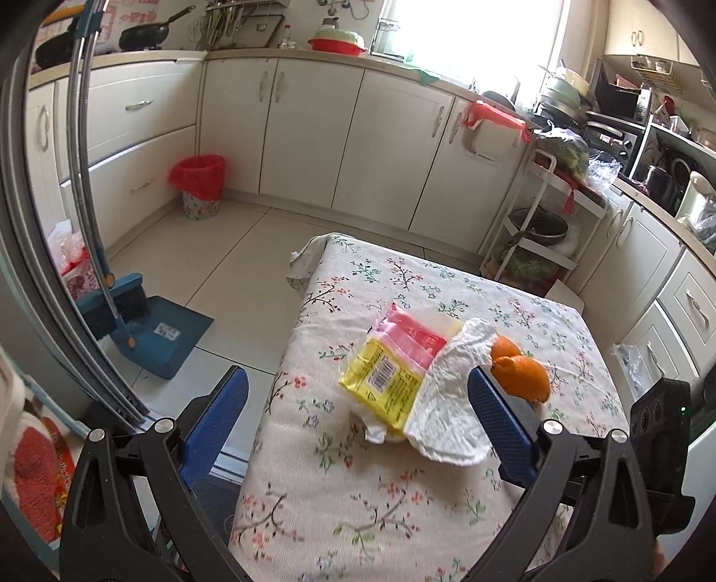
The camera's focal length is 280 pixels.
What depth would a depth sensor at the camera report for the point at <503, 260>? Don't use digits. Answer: One hundred two centimetres
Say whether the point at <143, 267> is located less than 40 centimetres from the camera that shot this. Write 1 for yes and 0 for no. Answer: 0
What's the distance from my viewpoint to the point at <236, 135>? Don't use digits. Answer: One hundred two centimetres
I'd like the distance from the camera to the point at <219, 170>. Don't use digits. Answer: One hundred one centimetres
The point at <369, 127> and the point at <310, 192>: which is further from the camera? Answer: The point at <310, 192>
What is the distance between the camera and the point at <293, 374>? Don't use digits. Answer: Twenty-two centimetres
